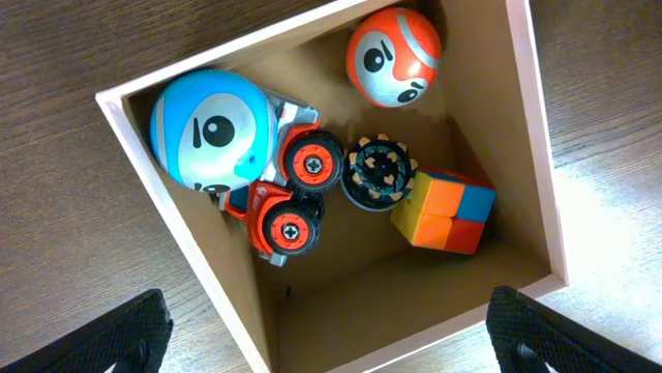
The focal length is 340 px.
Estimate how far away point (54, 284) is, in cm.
25.5
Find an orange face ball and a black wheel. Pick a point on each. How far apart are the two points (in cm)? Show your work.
Orange face ball: pixel (393, 56), depth ~ 19.0 cm
Black wheel: pixel (380, 172), depth ~ 23.4 cm
Difference in the image plane ~ 6.4 cm
Depth difference = 23.4 - 19.0 = 4.4 cm
Straight-line distance = sqrt(difference in the image plane**2 + depth difference**2) = sqrt(6.4**2 + 4.4**2) = 7.8 cm
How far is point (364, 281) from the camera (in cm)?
27.0
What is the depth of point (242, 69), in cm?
23.2
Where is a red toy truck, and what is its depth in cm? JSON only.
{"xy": [291, 197], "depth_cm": 20.5}
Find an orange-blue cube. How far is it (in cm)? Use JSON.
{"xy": [445, 211], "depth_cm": 23.0}
